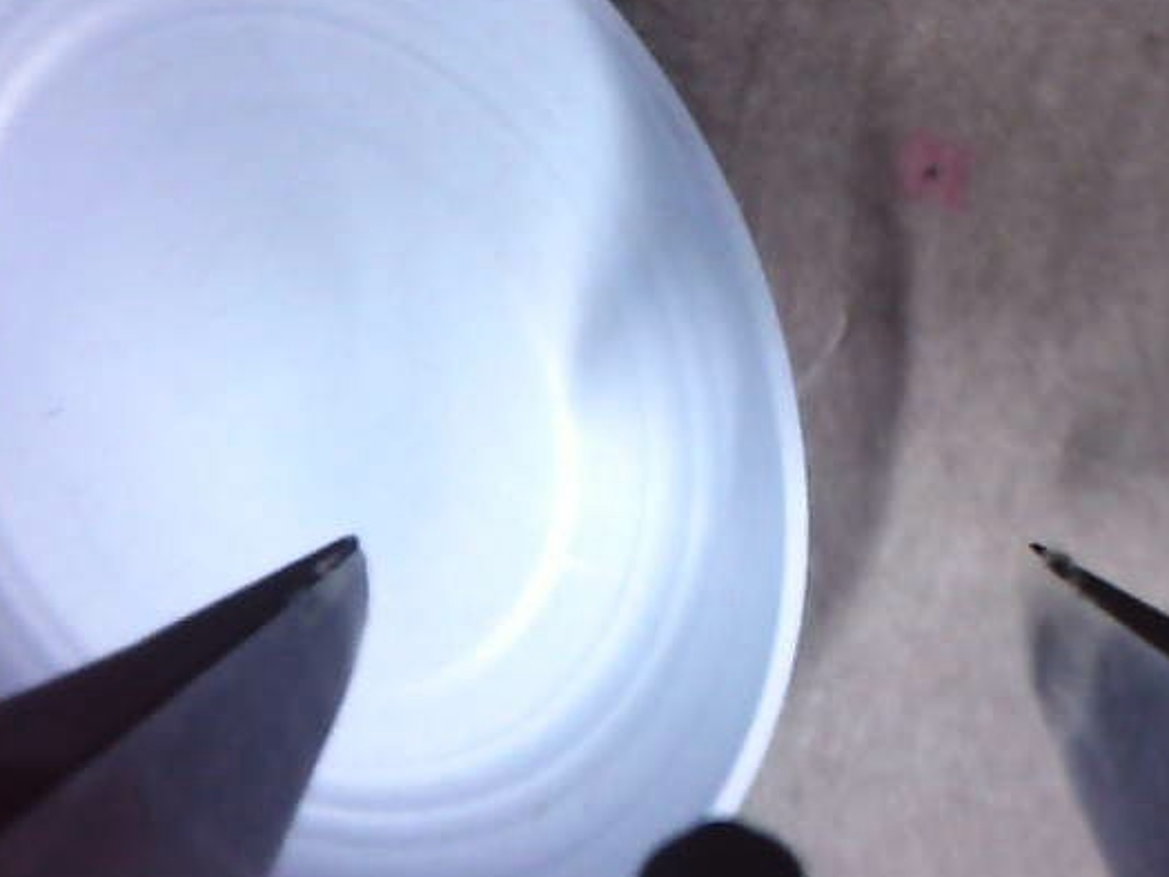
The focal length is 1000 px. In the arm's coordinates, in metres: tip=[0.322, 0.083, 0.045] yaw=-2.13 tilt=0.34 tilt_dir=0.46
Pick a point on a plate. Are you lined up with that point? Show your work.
Plate: at (366, 241)
Going straight down, the gripper lands at: (763, 494)
Gap right in the image ≈ -0.072 m
Gap up in the image ≈ 0.038 m
Image right, in the arm's axes = (cos(yaw), sin(yaw)) = (cos(-2.13), sin(-2.13)) = (-0.531, -0.848)
Image up, in the arm's axes = (-sin(yaw), cos(yaw)) = (0.848, -0.531)
Move = gap right × image right + gap up × image up = -0.072 × (-0.531, -0.848) + 0.038 × (0.848, -0.531) = (0.070, 0.041) m
New position = tip + move = (0.322, 0.083) + (0.070, 0.041) = (0.392, 0.124) m
Length of the move = √(0.070² + 0.041²) = 0.081 m
Lined up (within 0.02 m)? 0.081 ≥ 0.02, so no
